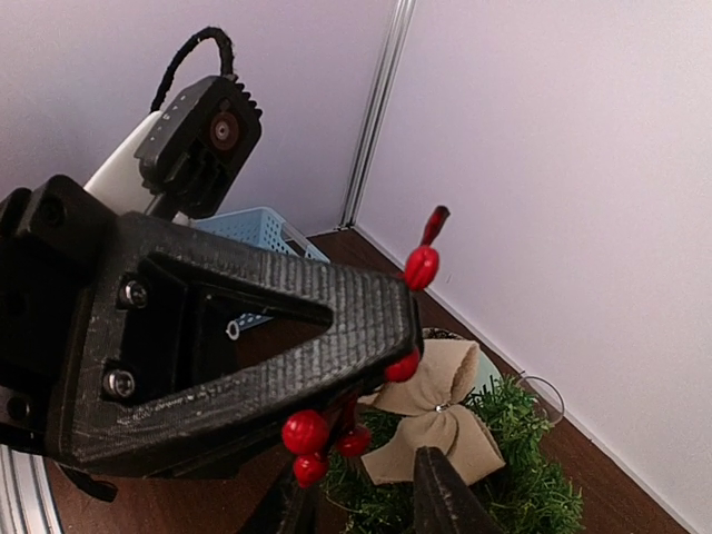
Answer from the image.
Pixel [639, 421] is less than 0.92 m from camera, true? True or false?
True

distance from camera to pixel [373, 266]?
Pixel [373, 266] sits about 0.786 m away.

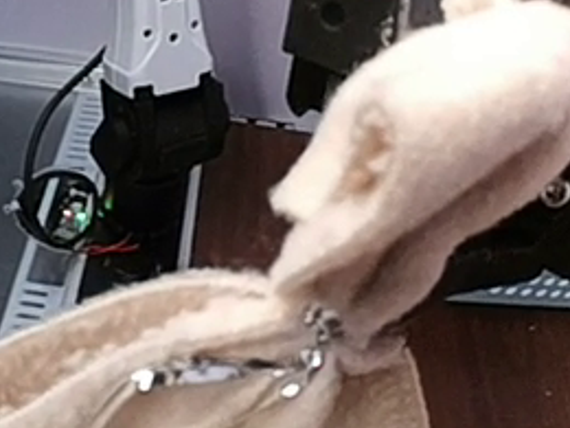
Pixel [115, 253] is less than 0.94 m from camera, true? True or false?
True

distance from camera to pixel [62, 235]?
Pixel [62, 235] sits about 0.571 m away.

